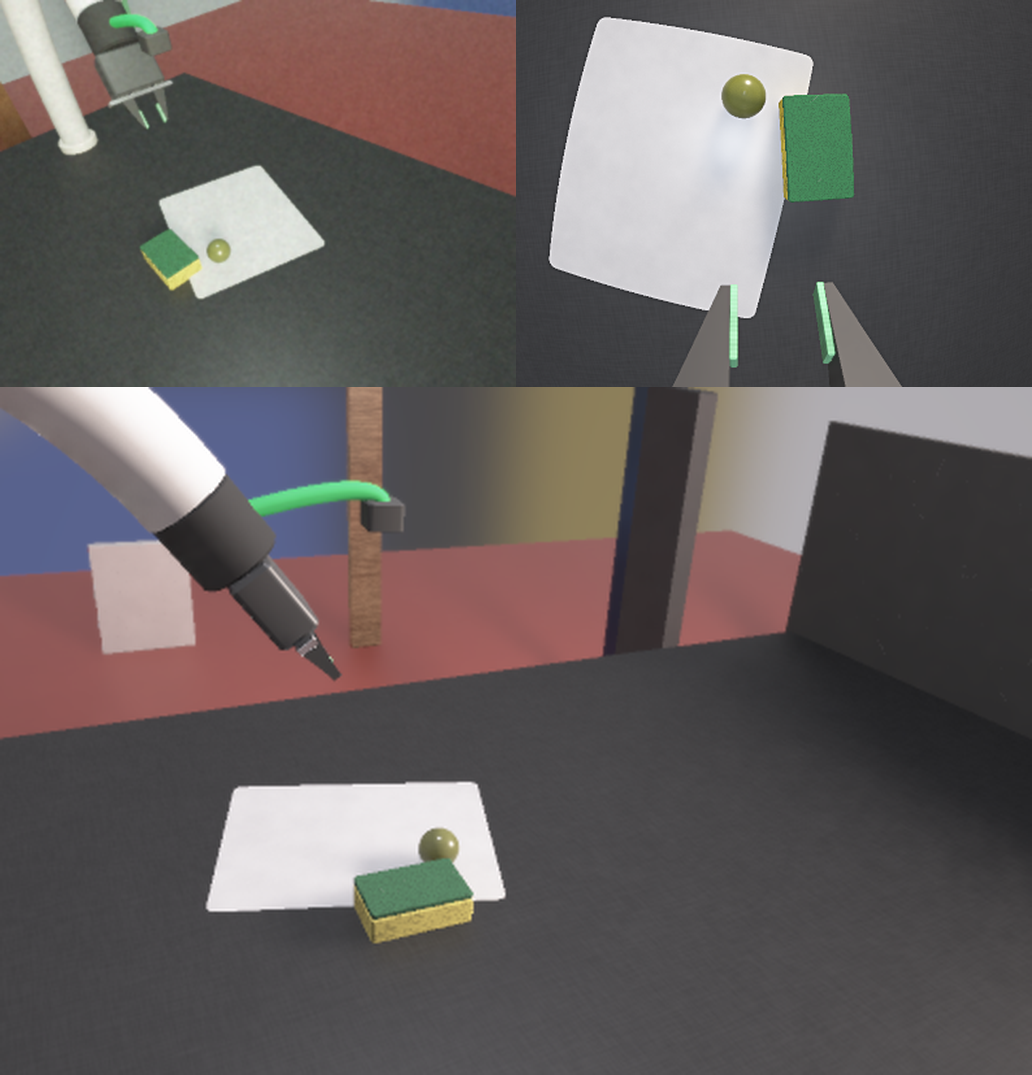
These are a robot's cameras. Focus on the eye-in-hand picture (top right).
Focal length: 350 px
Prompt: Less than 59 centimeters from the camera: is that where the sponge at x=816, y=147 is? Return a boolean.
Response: true

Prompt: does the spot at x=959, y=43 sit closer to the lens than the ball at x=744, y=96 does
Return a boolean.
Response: false

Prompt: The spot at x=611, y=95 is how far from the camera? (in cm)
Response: 30.1 centimeters

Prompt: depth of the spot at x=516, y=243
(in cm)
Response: 30.2 centimeters

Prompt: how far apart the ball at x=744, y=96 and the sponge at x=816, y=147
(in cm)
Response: 7.6 centimeters

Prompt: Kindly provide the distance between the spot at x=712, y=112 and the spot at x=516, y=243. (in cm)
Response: 25.7 centimeters

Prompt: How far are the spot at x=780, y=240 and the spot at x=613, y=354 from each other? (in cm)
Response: 22.2 centimeters

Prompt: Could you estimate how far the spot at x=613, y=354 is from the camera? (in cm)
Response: 32.7 centimeters

